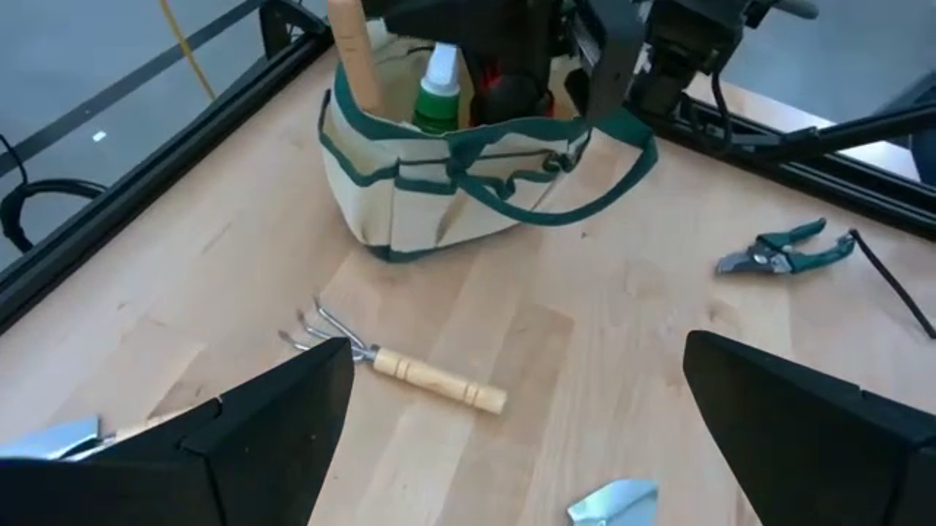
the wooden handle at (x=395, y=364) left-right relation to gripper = left
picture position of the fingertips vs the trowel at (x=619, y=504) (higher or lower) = higher
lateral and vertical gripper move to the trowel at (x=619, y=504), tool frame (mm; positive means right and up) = (84, -191)
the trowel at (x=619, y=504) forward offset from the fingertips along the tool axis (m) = 0.14
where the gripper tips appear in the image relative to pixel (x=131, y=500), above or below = above
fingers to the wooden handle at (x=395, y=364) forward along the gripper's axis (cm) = 19
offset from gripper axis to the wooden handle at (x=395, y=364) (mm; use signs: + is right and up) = (-63, -118)
